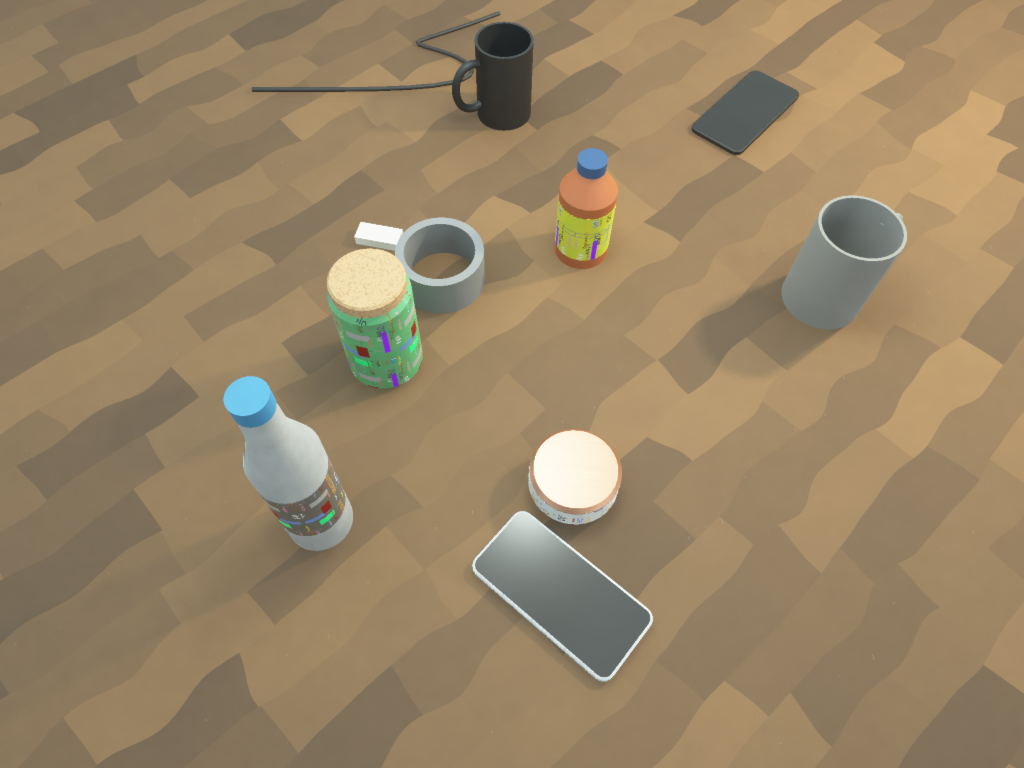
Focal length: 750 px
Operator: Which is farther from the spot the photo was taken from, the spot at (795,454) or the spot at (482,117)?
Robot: spot at (482,117)
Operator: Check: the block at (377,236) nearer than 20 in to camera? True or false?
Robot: False.
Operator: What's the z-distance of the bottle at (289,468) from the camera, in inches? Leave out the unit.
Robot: 21.6
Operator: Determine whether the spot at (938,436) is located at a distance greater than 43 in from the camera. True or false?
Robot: False.
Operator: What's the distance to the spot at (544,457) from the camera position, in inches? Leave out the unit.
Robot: 27.1
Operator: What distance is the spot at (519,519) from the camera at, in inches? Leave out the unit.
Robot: 27.0
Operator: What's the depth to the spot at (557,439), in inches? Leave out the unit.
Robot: 27.5
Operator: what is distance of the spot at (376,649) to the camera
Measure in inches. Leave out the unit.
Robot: 25.0
